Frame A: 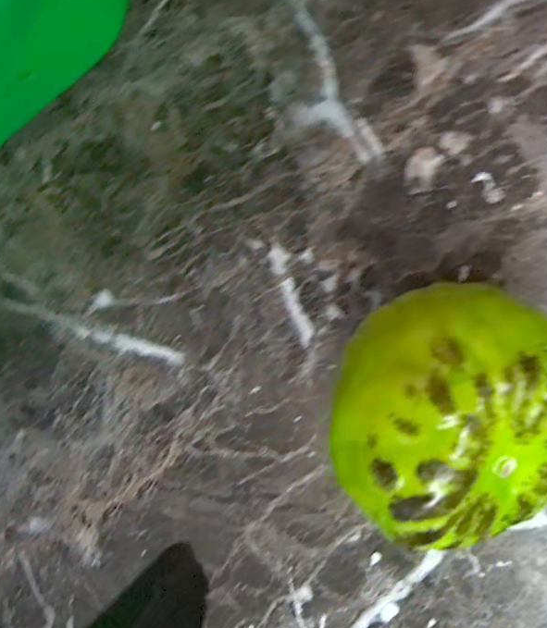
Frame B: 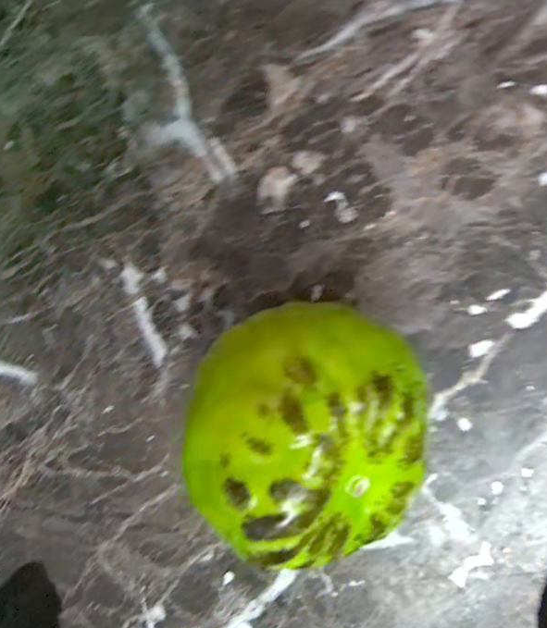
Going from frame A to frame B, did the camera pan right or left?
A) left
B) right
B

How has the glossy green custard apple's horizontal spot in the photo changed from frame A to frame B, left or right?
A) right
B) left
B

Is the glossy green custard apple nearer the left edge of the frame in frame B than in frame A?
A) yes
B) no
A

